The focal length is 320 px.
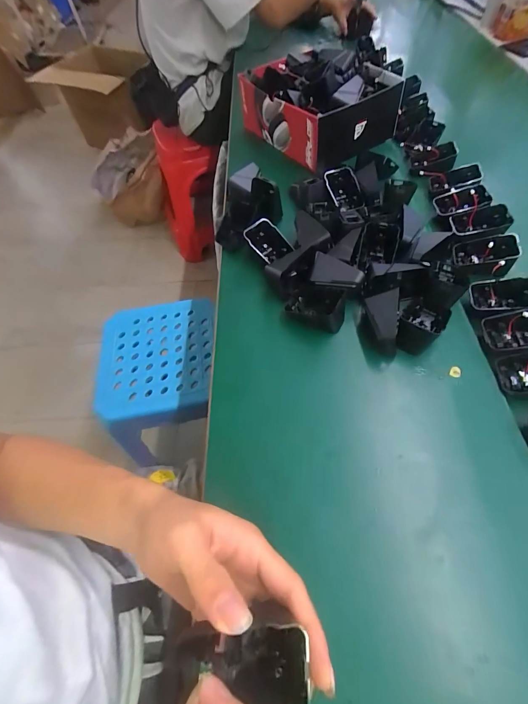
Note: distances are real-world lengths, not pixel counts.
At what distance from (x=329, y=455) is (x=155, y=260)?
1405 mm

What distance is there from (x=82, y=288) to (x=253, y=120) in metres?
1.213

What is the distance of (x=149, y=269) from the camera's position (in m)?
1.480

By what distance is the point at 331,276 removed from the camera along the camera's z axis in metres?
0.372

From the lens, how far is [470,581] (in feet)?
0.819

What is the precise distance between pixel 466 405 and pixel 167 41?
1.121m

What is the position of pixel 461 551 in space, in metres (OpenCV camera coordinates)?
(0.159, 0.158, 0.261)

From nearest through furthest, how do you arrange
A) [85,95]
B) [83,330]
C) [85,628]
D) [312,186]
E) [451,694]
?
[451,694], [85,628], [312,186], [83,330], [85,95]

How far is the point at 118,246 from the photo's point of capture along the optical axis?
1.577m

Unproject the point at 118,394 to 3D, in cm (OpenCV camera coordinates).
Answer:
(-29.5, 8.3, 67.4)

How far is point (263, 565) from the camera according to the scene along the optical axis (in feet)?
0.693

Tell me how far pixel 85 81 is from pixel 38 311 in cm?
112.1

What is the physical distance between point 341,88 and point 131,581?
2.350 ft

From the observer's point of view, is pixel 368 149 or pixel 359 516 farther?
pixel 368 149

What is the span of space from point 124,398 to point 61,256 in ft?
4.297

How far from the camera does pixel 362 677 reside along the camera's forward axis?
0.230m

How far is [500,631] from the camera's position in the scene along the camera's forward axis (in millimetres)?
235

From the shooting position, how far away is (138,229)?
1574 millimetres

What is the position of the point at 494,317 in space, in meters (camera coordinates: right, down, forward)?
(0.253, -0.038, 0.341)

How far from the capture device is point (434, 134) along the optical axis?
52.8 centimetres

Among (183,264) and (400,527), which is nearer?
(400,527)

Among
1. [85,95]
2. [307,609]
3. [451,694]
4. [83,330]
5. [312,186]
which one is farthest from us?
[85,95]

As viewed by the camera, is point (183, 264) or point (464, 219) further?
point (183, 264)
